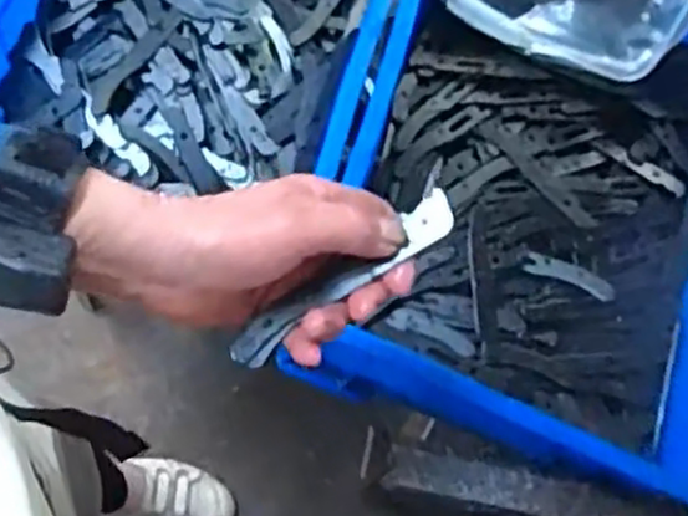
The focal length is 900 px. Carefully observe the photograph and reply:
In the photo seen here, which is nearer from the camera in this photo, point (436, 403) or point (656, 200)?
point (436, 403)

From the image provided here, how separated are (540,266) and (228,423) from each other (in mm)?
724

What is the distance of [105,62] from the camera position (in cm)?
70.4

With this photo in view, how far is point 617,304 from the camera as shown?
71.7cm

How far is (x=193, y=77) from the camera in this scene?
2.377ft

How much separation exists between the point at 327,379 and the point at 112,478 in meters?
0.664

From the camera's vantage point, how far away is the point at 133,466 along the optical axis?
124.0 centimetres

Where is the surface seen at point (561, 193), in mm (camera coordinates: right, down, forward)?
(170, -51, 738)

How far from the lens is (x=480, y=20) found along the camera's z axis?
0.751 m

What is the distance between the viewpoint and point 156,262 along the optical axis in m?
0.387

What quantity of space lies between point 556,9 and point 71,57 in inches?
15.23

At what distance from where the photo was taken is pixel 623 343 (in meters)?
0.705

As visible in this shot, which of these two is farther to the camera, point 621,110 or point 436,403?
point 621,110

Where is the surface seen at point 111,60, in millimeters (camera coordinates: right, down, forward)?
(-186, -158, 705)

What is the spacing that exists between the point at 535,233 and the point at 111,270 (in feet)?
1.369

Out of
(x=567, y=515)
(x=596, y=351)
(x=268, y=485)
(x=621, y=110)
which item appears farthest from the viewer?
(x=268, y=485)

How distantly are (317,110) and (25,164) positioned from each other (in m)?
0.416

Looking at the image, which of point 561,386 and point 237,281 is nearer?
point 237,281

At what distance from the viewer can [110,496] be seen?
1.229 meters

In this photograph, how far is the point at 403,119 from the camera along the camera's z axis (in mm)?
731

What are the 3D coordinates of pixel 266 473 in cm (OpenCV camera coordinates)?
(-11.5, 31.4, 131.0)

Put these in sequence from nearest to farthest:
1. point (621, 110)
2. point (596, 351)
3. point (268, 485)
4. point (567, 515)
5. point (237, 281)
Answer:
point (237, 281)
point (567, 515)
point (596, 351)
point (621, 110)
point (268, 485)

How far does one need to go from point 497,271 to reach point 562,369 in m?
0.088
